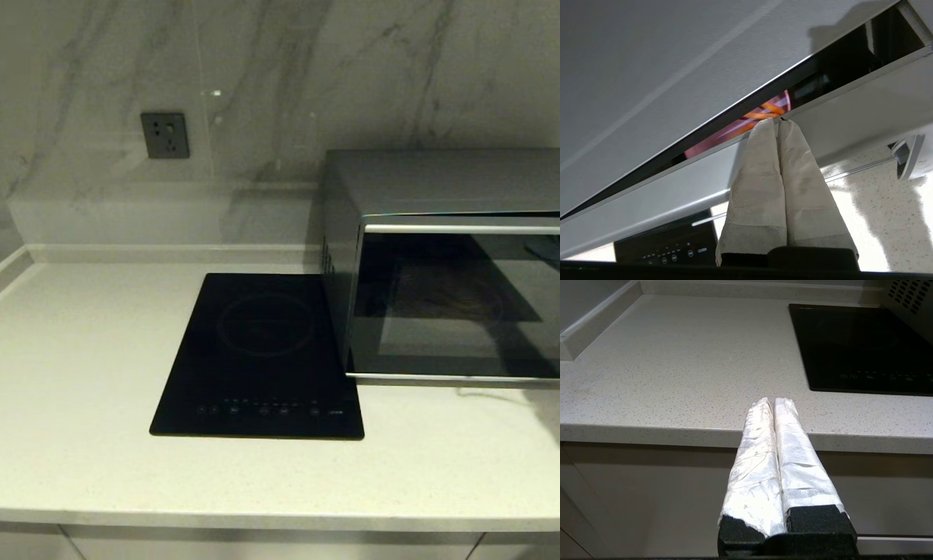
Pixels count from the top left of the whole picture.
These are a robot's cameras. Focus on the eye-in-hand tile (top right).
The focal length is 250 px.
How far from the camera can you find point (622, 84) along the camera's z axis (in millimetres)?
192

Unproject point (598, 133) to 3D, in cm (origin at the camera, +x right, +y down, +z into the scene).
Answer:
(-11.5, -0.5, 19.6)

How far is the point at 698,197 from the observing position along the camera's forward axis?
14.7cm

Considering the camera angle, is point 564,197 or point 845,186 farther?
point 845,186

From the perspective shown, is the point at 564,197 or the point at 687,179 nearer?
the point at 687,179

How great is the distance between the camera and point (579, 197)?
0.200m

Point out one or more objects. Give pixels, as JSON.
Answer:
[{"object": "plate", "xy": [735, 130]}]

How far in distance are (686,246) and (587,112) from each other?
0.367 meters

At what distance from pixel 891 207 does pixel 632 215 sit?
32.3 cm

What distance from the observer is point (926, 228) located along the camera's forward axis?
1.022ft

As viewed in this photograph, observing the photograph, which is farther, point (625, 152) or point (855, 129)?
point (625, 152)

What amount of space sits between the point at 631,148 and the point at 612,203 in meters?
0.044

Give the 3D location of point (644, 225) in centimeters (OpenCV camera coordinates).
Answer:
(-6.9, 5.7, 16.7)

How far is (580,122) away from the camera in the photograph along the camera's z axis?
212 millimetres

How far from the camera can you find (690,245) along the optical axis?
48.6cm

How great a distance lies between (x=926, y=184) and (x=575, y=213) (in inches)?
15.27

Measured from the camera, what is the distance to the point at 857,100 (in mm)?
111

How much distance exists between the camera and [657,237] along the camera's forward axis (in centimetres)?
52.4
